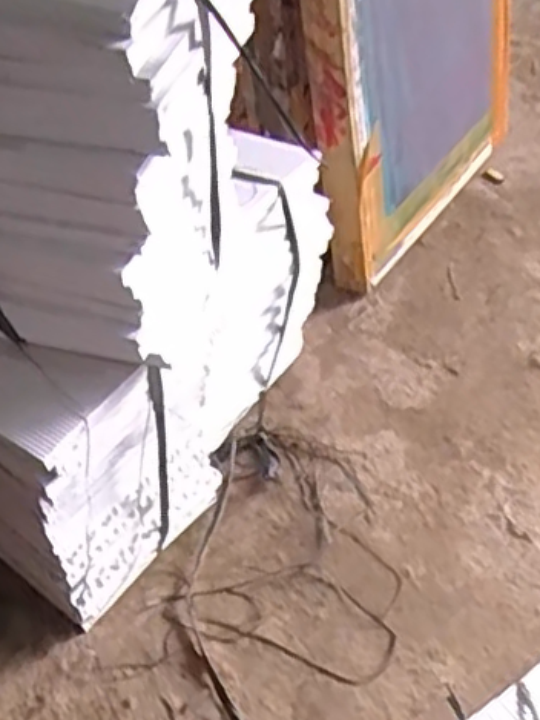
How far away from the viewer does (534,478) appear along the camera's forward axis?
74.8cm

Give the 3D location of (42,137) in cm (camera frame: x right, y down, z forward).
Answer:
(-11.9, -11.6, 43.0)

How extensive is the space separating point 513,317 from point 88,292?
54.4 centimetres

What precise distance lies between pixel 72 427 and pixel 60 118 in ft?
0.59

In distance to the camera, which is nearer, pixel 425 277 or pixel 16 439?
pixel 16 439

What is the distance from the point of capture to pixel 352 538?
696 mm

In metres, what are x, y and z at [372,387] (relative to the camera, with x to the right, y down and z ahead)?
(0.094, 0.025, 0.820)

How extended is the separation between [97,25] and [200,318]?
9.91 inches

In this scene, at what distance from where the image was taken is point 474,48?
968 millimetres

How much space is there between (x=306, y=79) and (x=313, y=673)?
1.688ft

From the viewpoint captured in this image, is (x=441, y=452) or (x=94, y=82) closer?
(x=94, y=82)

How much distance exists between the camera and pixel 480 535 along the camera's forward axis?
70.8cm

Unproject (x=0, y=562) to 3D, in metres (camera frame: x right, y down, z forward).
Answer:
(-0.218, 0.164, 0.676)

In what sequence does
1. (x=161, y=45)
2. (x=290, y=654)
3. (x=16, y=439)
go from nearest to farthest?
(x=161, y=45) → (x=16, y=439) → (x=290, y=654)

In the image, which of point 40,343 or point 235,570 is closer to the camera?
point 40,343

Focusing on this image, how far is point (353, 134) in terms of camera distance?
798 mm

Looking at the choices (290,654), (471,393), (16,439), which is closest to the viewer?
(16,439)

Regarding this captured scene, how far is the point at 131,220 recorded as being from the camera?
440 millimetres

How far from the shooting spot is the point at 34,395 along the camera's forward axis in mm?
511

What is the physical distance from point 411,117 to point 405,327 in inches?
8.64

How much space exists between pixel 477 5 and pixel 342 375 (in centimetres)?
44.4

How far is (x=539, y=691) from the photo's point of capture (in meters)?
0.41

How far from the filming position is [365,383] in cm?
82.4
